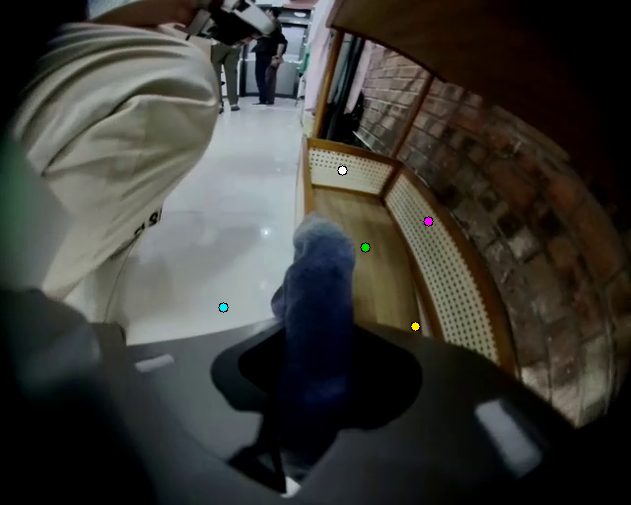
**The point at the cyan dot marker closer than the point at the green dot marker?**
Yes

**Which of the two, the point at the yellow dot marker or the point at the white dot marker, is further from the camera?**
The point at the white dot marker

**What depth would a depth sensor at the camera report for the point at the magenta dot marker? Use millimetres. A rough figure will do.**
290 mm

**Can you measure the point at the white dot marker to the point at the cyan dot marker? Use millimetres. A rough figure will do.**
449 mm

